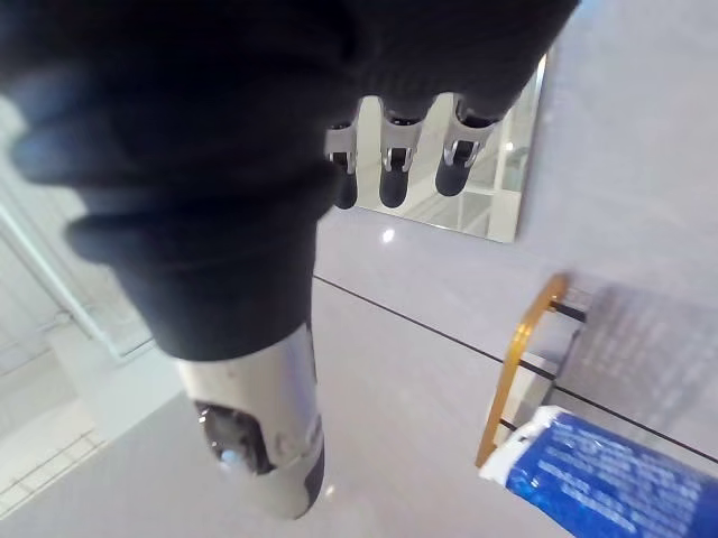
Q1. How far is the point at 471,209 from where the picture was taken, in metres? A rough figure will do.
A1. ~0.42 m

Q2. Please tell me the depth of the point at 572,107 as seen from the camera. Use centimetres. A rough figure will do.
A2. ~31 cm

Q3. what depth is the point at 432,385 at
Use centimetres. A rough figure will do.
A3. ~64 cm

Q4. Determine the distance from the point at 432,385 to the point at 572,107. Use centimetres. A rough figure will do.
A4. ~49 cm

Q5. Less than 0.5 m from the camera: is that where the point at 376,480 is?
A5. nope

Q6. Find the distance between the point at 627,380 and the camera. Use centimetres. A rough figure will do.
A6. ~40 cm

